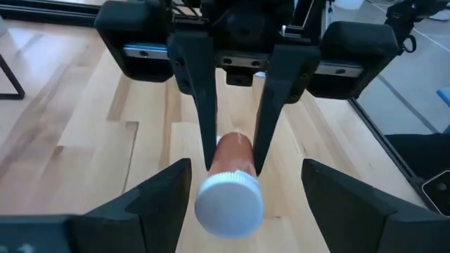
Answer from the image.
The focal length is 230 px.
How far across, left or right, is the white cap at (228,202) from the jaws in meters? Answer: 0.009m to the left.
